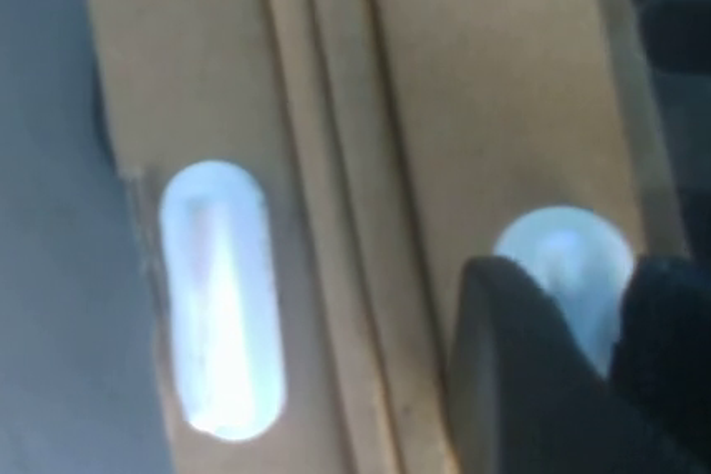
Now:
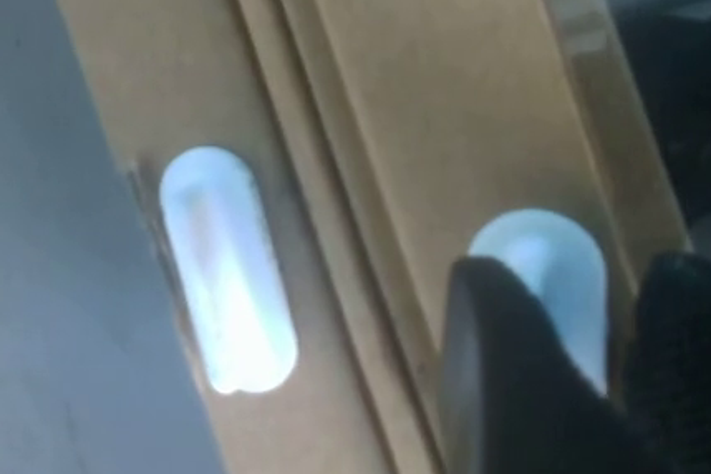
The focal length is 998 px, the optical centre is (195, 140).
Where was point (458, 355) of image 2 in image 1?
on the gripper
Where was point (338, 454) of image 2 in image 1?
out of view
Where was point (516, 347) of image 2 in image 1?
on the gripper
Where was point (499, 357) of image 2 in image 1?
on the gripper
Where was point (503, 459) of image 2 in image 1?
on the gripper
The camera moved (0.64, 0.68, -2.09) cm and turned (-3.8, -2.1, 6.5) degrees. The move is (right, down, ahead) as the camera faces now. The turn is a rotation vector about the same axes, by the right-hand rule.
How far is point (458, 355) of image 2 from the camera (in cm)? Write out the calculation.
Match in image 1: it moves with the camera, so can't triangulate
Depth ~ 11.1 cm
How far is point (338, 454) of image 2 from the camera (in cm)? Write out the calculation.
Match in image 1: out of view, so can't triangulate
Depth ~ 14.0 cm
